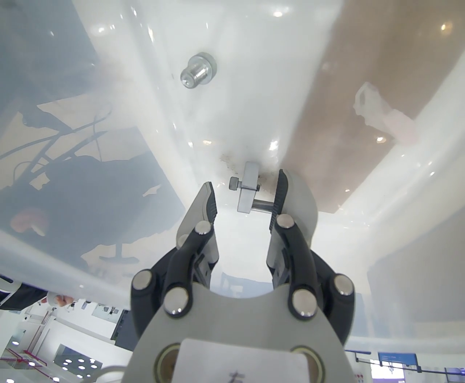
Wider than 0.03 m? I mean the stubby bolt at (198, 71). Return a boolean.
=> False
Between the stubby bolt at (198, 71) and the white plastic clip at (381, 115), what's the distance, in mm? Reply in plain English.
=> Straight-line distance, the stubby bolt at (198, 71) to the white plastic clip at (381, 115): 97 mm.
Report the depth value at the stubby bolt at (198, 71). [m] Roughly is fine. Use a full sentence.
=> Measured from the camera, the stubby bolt at (198, 71) is 0.08 m away.
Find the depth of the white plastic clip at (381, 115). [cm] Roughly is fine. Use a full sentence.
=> The depth of the white plastic clip at (381, 115) is 9 cm.
